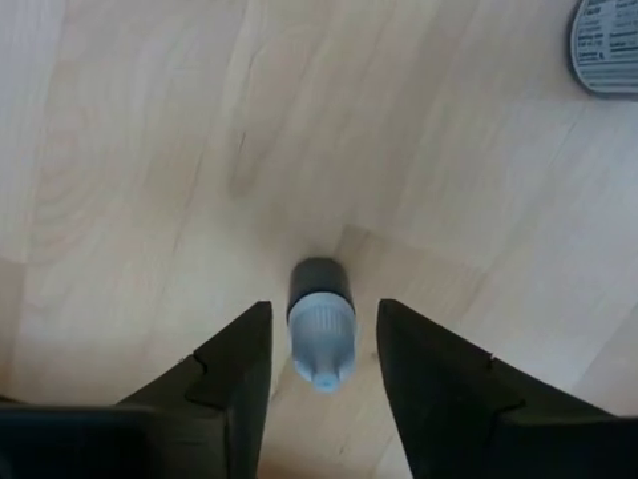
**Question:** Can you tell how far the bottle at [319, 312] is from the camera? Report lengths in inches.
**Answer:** 4.1

